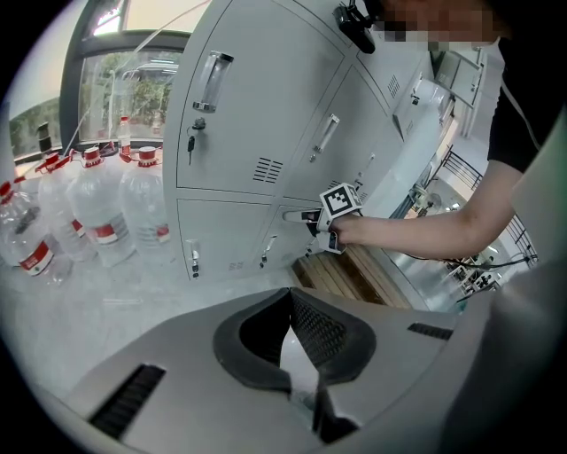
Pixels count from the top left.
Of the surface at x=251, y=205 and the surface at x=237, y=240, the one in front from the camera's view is the surface at x=251, y=205.
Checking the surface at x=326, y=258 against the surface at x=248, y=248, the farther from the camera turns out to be the surface at x=326, y=258.
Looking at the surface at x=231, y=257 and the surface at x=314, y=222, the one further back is the surface at x=231, y=257.
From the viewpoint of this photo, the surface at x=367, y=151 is 0.435m away.
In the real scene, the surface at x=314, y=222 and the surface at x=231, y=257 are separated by 0.375m, point to point.
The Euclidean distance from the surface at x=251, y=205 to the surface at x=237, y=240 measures 0.159m.
